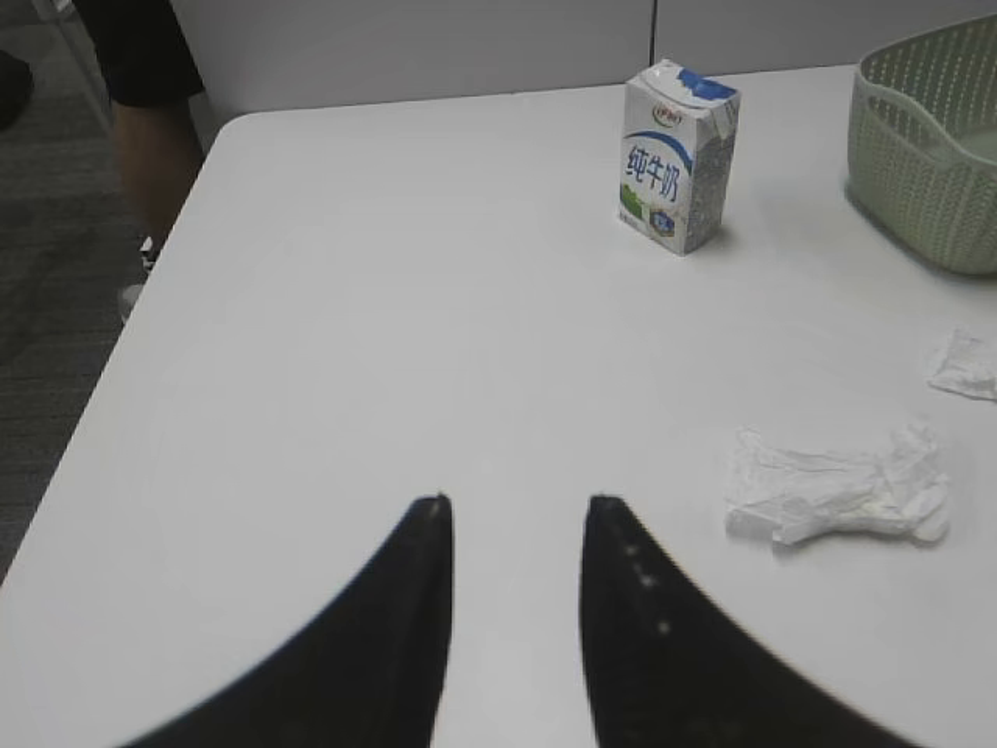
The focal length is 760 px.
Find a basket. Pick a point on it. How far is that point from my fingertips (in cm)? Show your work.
Where the fingertips would meet: pixel (517, 558), depth ≈ 12.0 cm
Basket: pixel (930, 148), depth ≈ 44.5 cm
Ahead = object depth − fingertip depth = 44.5 − 12.0 = 32.5 cm
Right of the fingertips ≈ 24.4 cm
Down from the fingertips ≈ -14.9 cm
Distance = √(ahead² + right² + down²) = √(32.5² + 24.4² + (-14.9)²) = 43.3 cm
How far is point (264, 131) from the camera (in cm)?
67.9
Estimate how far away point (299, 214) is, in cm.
59.2
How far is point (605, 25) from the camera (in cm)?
64.1
